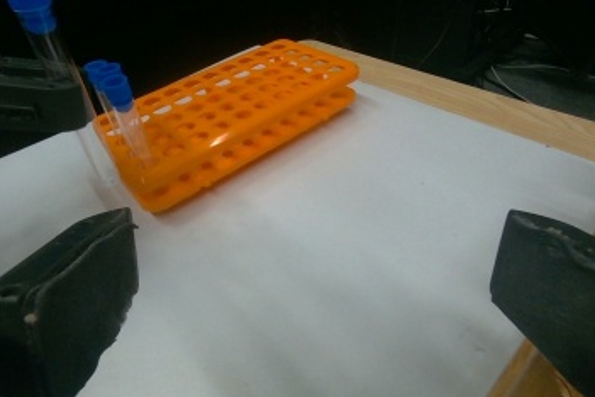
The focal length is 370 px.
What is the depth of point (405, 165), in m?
0.317
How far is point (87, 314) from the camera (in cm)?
6.8
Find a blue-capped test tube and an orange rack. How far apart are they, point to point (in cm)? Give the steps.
Blue-capped test tube: pixel (116, 83), depth ≈ 23.7 cm
Orange rack: pixel (229, 112), depth ≈ 31.8 cm
Difference in the image plane ≈ 6.3 cm
Depth difference = 31.8 - 23.7 = 8.1 cm
Total distance = sqrt(difference in the image plane^2 + depth difference^2) = sqrt(6.3^2 + 8.1^2) = 10.3 cm
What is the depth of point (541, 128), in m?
0.363
